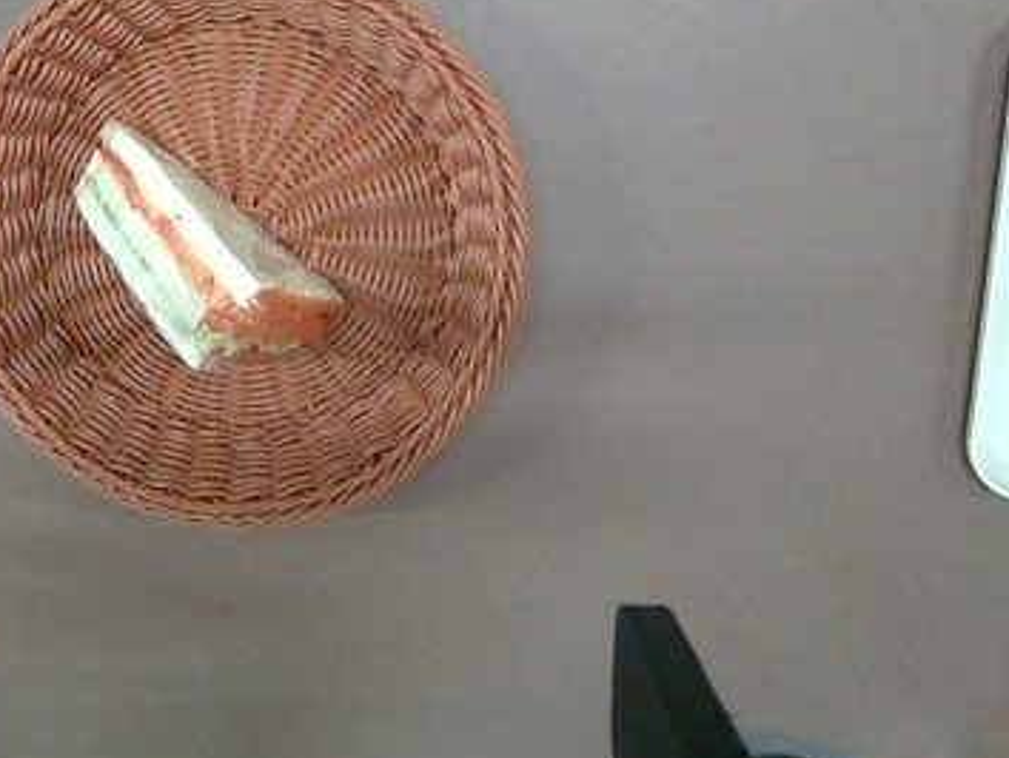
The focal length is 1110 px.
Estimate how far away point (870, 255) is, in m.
0.588
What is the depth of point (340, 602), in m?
0.631
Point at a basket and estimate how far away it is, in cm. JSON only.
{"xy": [263, 55], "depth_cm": 57.0}
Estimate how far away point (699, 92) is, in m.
0.577
